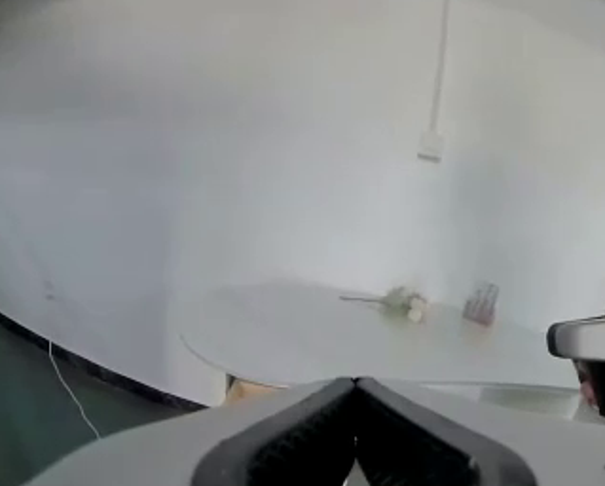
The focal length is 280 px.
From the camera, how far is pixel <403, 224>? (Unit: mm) 1012
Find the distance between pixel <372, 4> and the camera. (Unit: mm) 946
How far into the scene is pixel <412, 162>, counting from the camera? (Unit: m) 0.985
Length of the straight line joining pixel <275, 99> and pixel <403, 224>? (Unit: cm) 68.8
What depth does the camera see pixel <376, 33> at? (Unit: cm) 95.7
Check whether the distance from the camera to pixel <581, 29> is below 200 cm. yes
